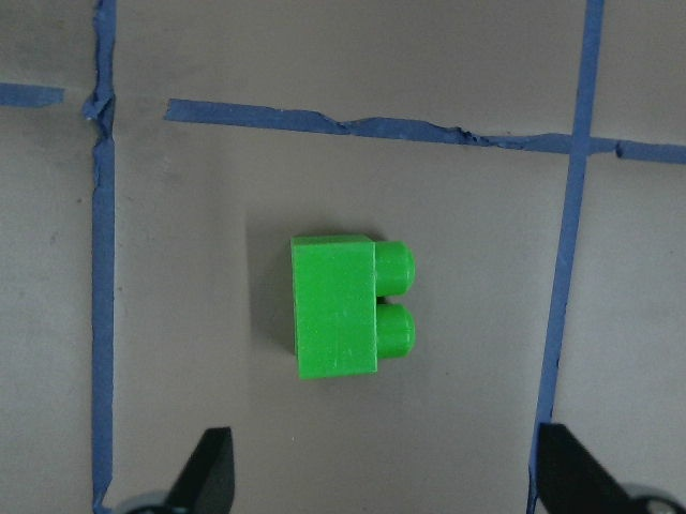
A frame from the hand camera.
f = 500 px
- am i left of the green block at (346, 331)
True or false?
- False.
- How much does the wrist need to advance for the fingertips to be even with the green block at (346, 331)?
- About 6.9 cm.
